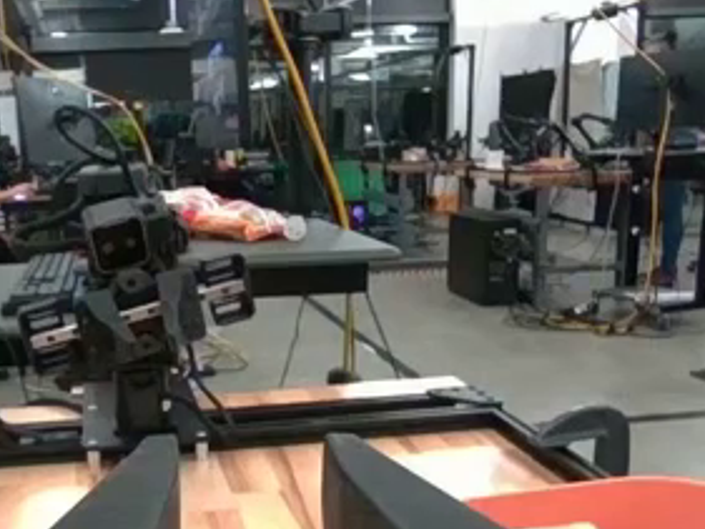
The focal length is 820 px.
Question: Find the distance between the basket located at 691,527 and the camera. Round it.
Answer: ~46 cm

Question: How far is the spot at 312,292 to the basket located at 691,527? Round it.
Answer: ~76 cm

Question: Next: the spot at 392,68 or the spot at 161,480, which is closer to the camera?
Answer: the spot at 161,480

Question: In this picture, how far from the camera is the spot at 417,525? Round it.
Answer: ~8 cm

